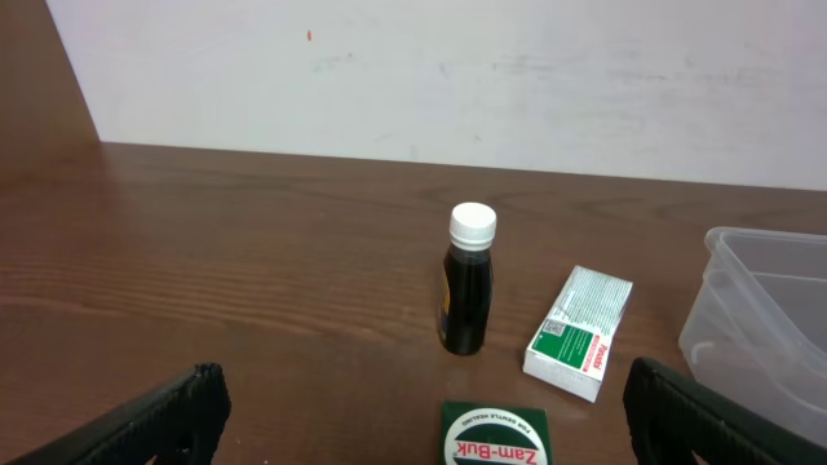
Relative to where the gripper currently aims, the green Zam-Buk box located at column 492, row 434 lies 44 millimeters to the right and 133 millimeters down.
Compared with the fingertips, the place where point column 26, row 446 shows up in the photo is lower.
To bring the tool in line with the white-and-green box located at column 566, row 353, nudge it right.
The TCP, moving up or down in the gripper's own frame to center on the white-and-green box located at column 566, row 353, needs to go 126 millimeters down.
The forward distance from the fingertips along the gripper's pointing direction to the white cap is 176 millimeters.
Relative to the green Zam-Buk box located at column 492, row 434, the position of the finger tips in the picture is higher.
